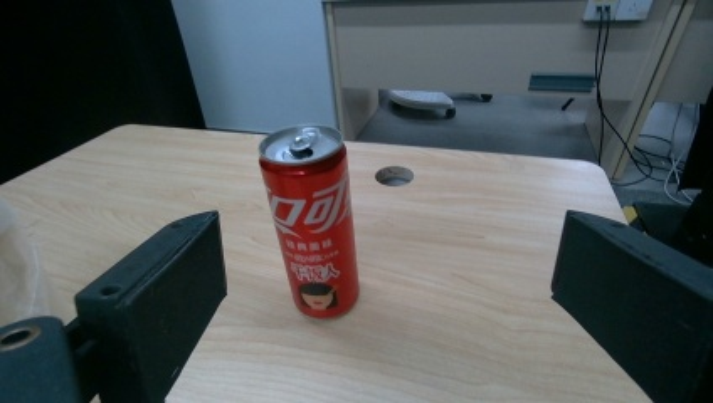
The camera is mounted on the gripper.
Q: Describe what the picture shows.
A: An opened red drink can stands on a light wood-look table between two dark gripper jaws, with an office floor, cables and a power outlet in the background.
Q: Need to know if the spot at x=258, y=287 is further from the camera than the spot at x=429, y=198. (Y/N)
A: N.
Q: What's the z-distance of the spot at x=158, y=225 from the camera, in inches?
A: 16.5
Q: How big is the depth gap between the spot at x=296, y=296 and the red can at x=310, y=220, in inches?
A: 2.1
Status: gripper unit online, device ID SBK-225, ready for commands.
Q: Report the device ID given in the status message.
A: SBK-225
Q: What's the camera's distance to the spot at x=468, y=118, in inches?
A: 78.8
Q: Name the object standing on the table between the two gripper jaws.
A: a red soda can
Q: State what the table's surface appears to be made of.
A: light wood or wood laminate
